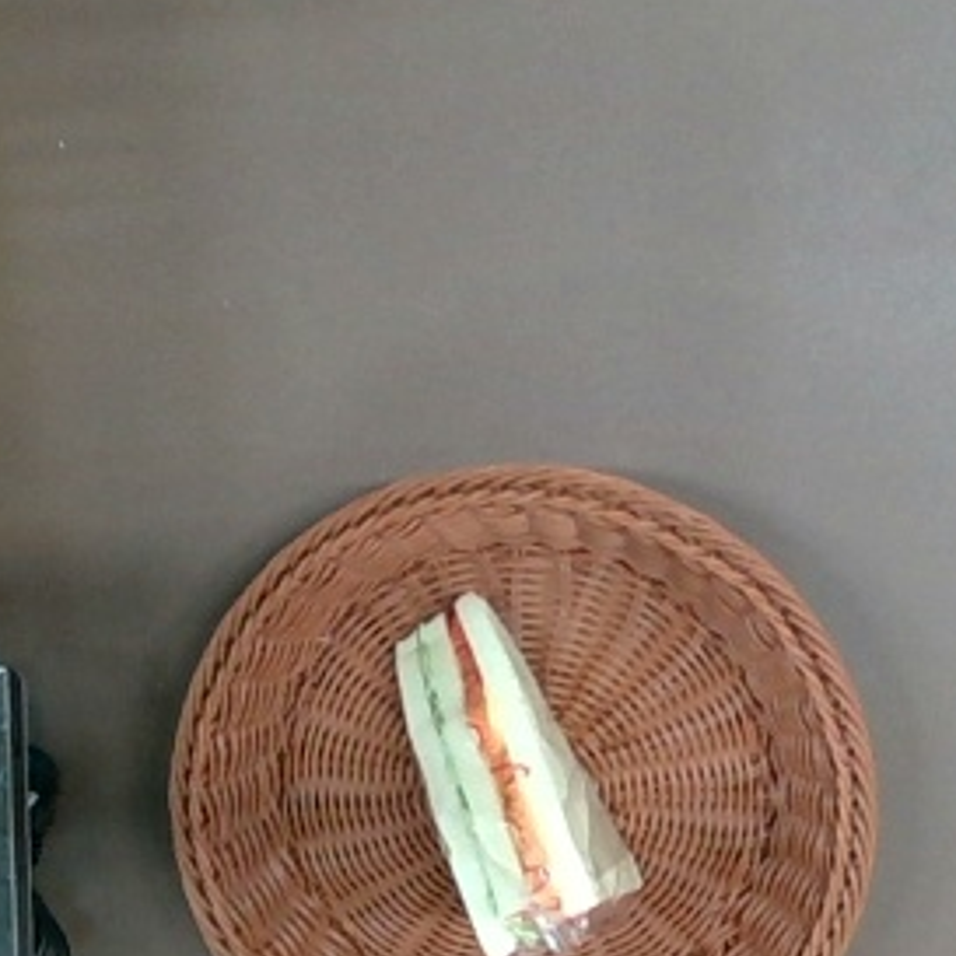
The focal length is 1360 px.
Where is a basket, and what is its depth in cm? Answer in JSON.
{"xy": [786, 838], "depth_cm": 58.7}
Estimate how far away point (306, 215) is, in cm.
57.1
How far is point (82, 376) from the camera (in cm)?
59.2
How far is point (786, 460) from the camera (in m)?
0.580
